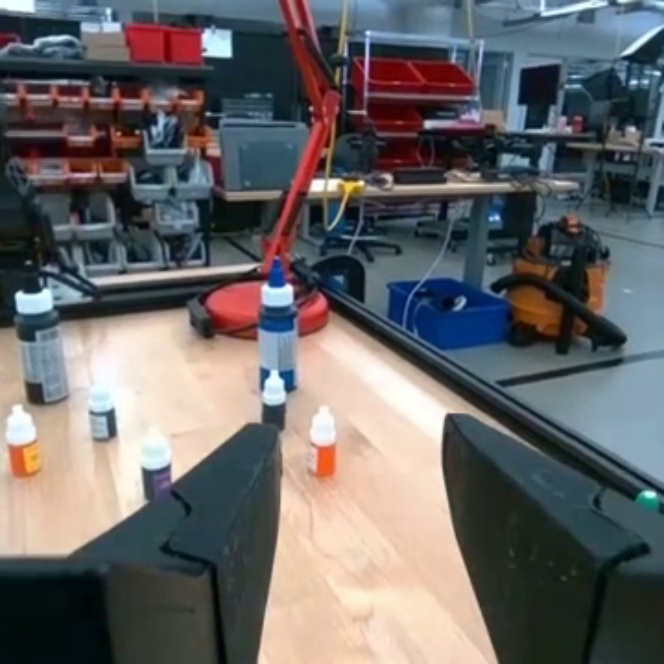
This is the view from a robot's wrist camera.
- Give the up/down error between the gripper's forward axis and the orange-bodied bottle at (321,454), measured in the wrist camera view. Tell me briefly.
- Jog 16.6 centimeters down.
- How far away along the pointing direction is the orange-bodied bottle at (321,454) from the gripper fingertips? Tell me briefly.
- Approximately 25.9 centimeters.
